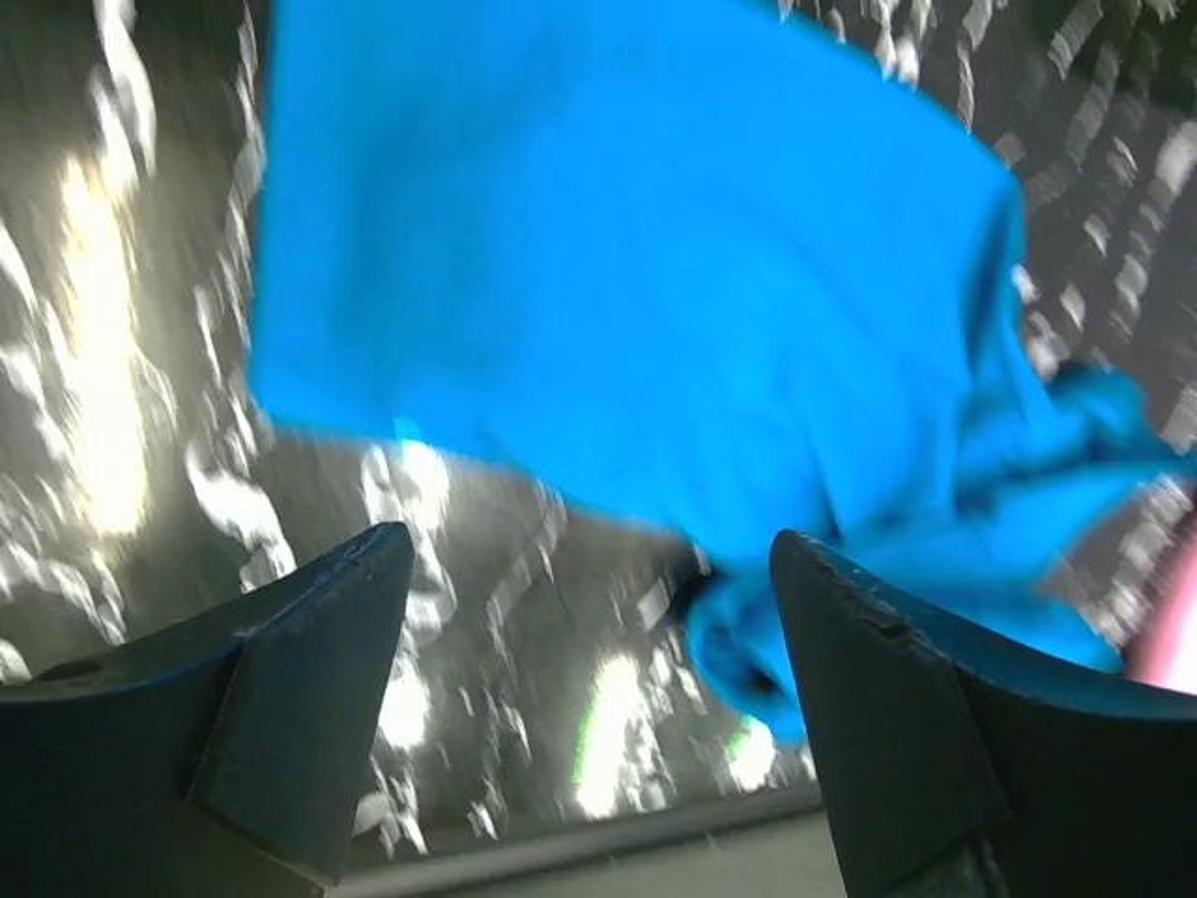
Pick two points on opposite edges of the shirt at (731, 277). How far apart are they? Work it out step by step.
Physical span ≈ 19.3 cm
Edge pixels: (585, 508), (868, 64)
Span in pixels = √((868 − 585)² + (508 − 64)²) = 527 px
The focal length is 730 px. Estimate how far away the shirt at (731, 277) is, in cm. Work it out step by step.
Depth = focal length × physical span ÷ span in pixels = 730 × 19.3 ÷ 527 = 26.7 cm
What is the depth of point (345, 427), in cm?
24.3
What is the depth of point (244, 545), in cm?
24.9
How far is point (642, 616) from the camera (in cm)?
32.9
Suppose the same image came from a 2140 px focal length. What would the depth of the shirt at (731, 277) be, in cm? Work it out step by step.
Depth = focal length × physical span ÷ span in pixels = 2140 × 19.3 ÷ 527 = 78.4 cm
